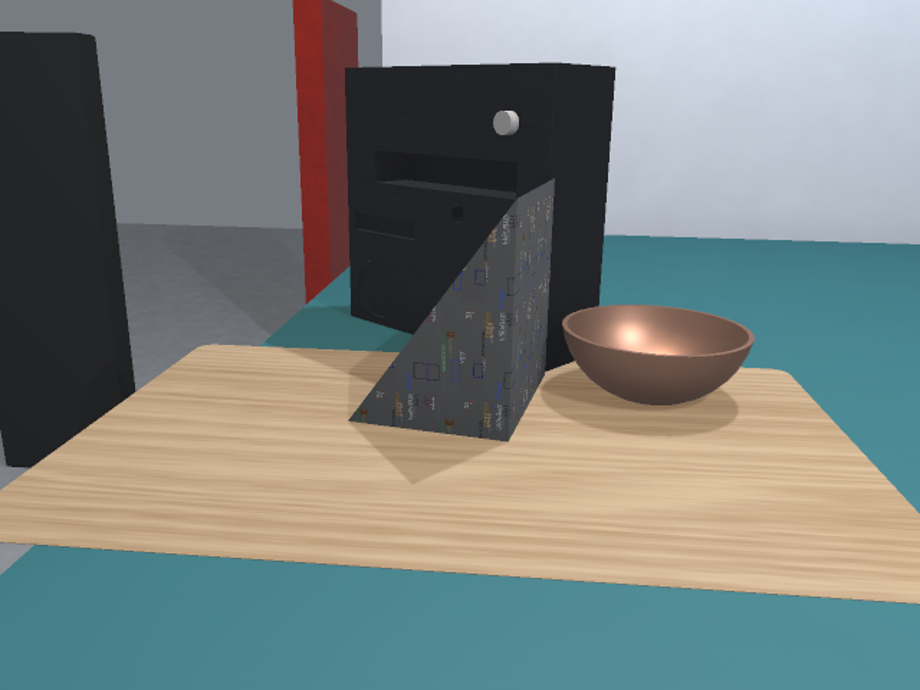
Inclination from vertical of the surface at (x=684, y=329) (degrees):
23 deg
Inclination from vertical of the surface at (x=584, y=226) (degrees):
0 deg
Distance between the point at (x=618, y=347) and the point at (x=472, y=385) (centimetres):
16cm
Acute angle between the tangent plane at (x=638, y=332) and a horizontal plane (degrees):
61 deg
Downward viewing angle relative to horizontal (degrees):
17 deg
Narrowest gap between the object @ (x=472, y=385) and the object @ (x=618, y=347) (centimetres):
1cm
